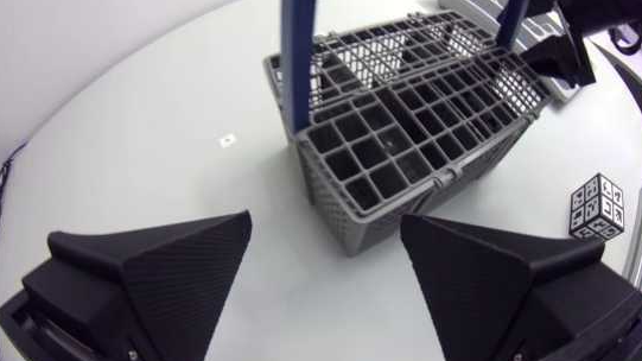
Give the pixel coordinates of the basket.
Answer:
(414, 138)

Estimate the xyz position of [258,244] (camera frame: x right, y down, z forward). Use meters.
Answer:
(-0.059, 0.061, 0.246)

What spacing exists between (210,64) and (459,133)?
377 mm

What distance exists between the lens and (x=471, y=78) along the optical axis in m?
0.179

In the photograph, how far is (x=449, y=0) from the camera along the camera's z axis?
405 mm

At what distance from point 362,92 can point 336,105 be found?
0.021m

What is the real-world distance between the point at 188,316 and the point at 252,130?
0.269 m

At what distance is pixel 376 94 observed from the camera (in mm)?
170

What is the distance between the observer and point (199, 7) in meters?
0.462

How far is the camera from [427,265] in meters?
0.088

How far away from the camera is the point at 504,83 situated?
0.180m

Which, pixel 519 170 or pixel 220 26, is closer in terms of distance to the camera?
pixel 519 170

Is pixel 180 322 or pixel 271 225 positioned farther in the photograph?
pixel 271 225

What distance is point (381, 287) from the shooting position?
0.222m

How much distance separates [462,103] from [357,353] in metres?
0.216

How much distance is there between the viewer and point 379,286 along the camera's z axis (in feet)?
0.731

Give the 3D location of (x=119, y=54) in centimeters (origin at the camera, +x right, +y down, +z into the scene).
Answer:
(-44.4, -25.9, 41.5)

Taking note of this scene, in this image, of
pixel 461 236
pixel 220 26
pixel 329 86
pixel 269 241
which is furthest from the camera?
pixel 220 26
